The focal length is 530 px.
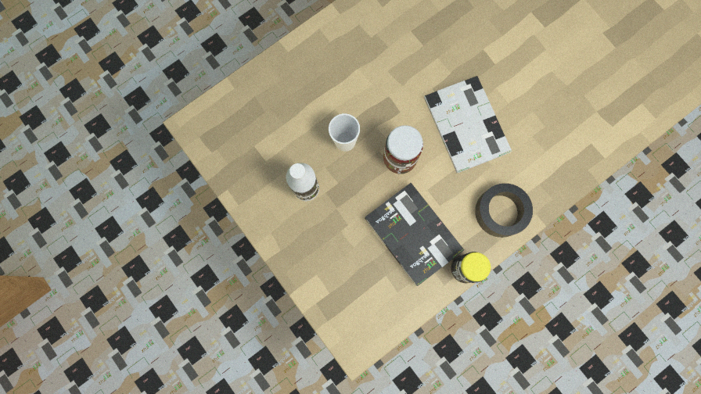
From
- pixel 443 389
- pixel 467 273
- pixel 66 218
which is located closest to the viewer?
pixel 467 273

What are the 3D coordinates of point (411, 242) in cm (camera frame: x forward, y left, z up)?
(114.9, -13.2, -10.0)

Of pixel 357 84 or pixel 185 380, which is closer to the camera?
pixel 357 84

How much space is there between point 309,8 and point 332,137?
1.037 m

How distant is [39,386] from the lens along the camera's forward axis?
5.743ft

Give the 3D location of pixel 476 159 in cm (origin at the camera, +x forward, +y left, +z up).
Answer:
(119.4, -28.6, 8.4)

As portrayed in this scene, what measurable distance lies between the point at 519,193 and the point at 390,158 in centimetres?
29.5

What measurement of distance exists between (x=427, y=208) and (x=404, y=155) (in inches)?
6.03

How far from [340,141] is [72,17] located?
4.552 feet

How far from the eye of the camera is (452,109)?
3.987 ft

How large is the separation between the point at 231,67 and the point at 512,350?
55.11 inches

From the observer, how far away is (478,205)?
115.7 centimetres

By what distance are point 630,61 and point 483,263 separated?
63.3 centimetres

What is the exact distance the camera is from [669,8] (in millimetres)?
1264

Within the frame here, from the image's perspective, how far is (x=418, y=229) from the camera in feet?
3.786

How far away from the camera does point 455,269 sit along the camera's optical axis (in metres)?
1.105

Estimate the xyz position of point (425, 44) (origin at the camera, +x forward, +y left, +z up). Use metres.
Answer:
(1.258, -0.178, 0.365)

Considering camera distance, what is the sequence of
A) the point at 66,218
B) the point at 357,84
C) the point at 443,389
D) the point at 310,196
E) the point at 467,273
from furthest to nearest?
the point at 66,218 > the point at 443,389 > the point at 357,84 > the point at 310,196 > the point at 467,273

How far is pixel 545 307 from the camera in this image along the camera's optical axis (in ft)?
5.808

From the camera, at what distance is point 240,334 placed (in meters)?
1.770

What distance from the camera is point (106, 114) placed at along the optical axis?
191.1cm

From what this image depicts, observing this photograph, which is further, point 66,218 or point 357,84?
point 66,218

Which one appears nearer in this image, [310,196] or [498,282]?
[310,196]
